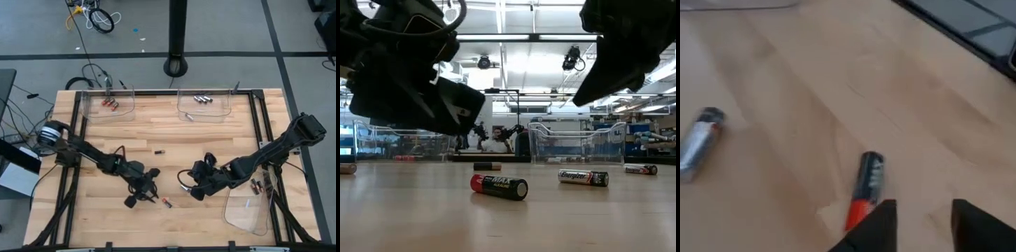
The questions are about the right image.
pointing at the silver-grey battery @ <693, 144>: required horizontal and vertical move
Answer: 12 cm to the left, 0 cm up
Determine whether the batteries @ <865, 187> is within 3 cm of the end-effector fingertips. True or false?
Answer: false
How far forward along the gripper's pointing direction does the silver-grey battery @ <693, 144> sit relative to the gripper's fingertips?
Answer: 7 cm
